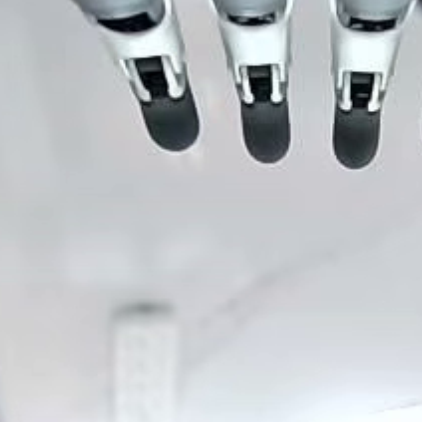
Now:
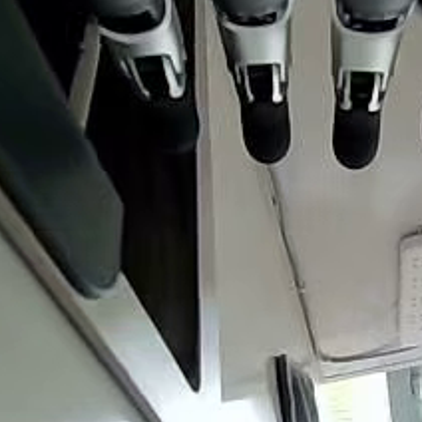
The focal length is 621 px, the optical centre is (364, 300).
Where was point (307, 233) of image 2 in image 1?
out of view
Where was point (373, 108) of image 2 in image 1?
on the gripper
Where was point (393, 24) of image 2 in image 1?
on the gripper
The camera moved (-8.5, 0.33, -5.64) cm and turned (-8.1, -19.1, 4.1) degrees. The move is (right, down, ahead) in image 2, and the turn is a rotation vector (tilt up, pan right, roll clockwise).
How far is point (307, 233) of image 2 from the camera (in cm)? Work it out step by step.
In image 1: out of view, so can't triangulate
Estimated depth ~ 77.0 cm
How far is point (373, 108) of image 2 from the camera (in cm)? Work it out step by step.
In image 1: it moves with the camera, so can't triangulate
Estimated depth ~ 15.8 cm
